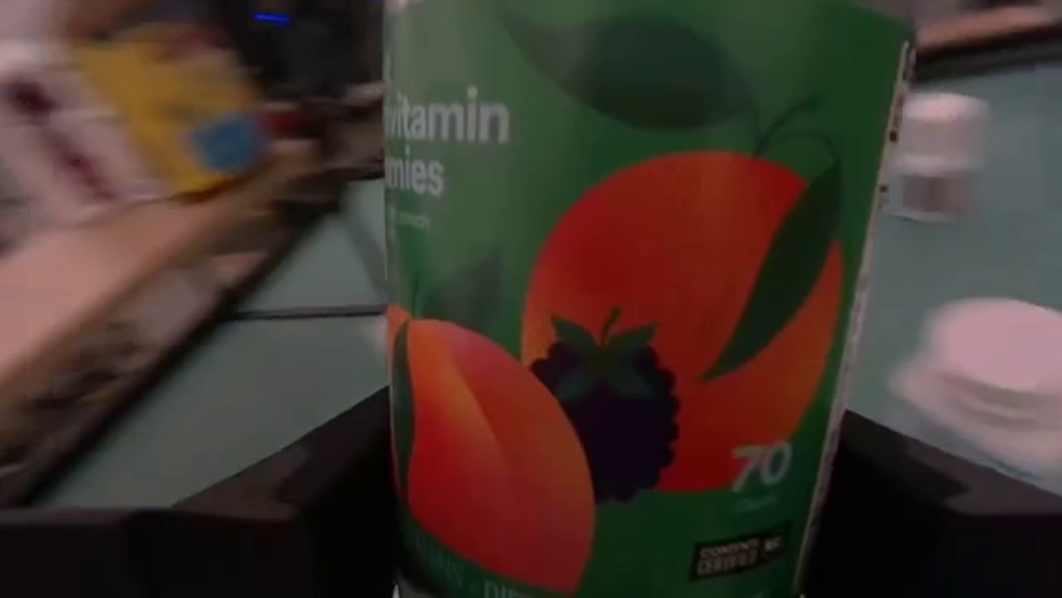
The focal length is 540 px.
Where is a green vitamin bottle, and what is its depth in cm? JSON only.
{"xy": [623, 284], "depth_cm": 5.4}
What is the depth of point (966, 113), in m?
0.296
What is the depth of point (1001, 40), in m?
0.464
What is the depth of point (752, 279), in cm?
5.4
